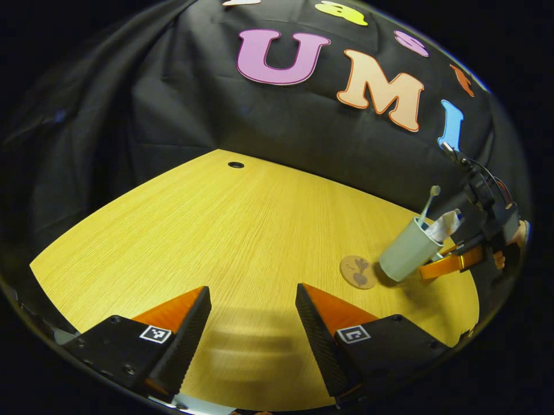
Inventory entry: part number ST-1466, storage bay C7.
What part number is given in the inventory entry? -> The part number given is ST-1466.
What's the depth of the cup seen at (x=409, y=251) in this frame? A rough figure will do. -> 228 mm
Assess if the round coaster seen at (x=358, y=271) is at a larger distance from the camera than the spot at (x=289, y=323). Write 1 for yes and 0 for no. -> 1
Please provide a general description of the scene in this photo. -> A wide-angle view shows a light wooden tabletop in front of a dark cloth backdrop decorated with colourful letters. A pale cup holding a toothbrush and another item is tilted at the right, beside a round coaster, with a second gripper next to it. Two dark gripper fingers with orange parts and square markers extend from the bottom of the view.
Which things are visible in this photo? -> Table, cup, toothbrush, round coaster, coloured letters, dark cloth, grippers
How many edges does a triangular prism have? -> A triangular prism has nine edges.
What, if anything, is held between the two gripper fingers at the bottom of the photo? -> The two fingers at the bottom of the photo are open and hold nothing.
